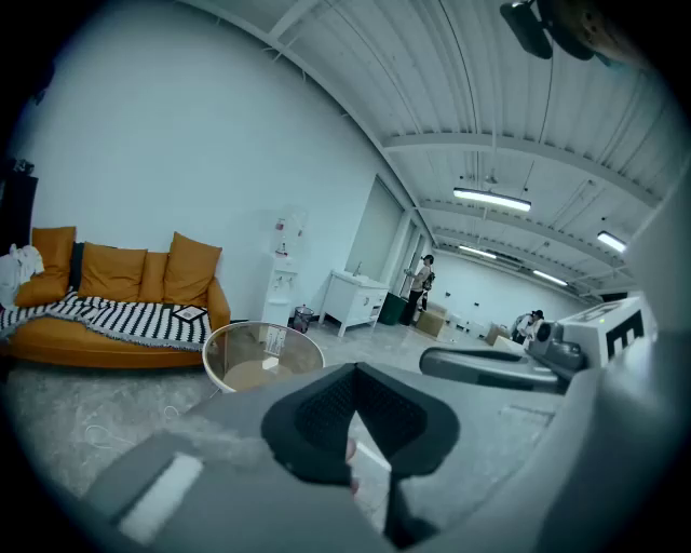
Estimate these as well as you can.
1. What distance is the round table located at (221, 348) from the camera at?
roughly 73.6 centimeters
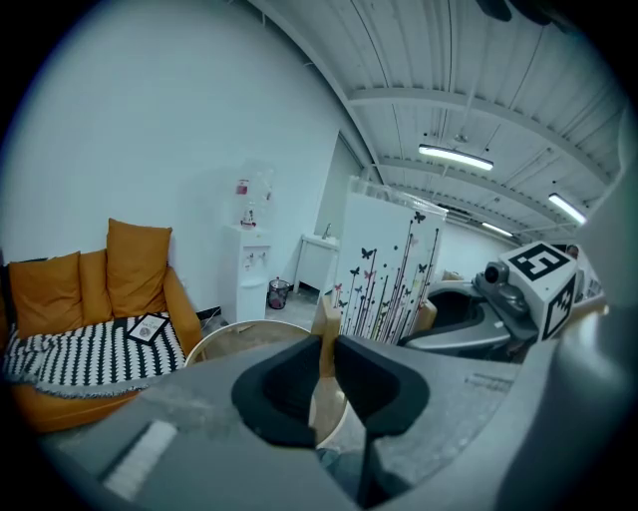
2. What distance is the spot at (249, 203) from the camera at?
roughly 87.3 centimeters
